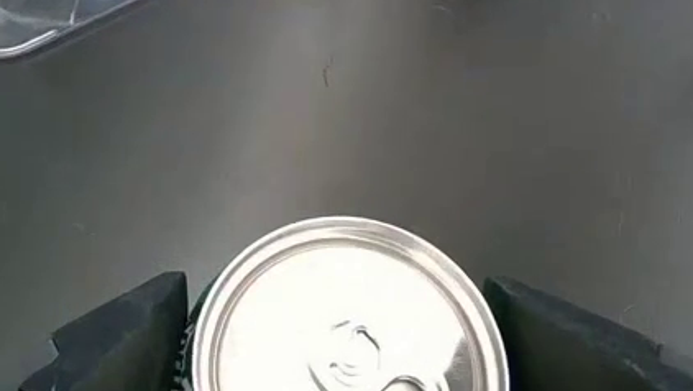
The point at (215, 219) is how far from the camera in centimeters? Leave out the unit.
18.6
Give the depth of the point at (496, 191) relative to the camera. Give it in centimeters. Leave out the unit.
20.6
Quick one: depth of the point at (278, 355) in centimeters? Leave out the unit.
8.4
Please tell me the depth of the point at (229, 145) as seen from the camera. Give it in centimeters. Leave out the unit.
19.5
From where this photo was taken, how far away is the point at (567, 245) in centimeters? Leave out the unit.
20.4
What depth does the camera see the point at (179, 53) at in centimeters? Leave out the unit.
20.2
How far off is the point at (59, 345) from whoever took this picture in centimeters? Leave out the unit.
6.7
